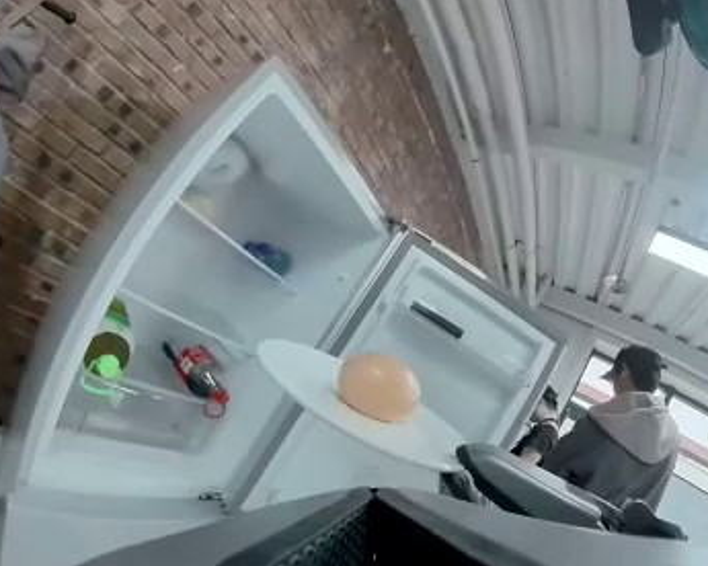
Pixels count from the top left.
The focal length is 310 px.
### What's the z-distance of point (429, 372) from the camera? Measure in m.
About 0.637 m

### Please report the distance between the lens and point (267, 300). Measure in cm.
About 86.0 cm

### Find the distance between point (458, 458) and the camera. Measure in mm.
About 139 mm

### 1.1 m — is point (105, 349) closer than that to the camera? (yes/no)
Yes

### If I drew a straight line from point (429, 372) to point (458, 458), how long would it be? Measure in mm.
About 520 mm

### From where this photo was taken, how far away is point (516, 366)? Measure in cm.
About 63.1 cm

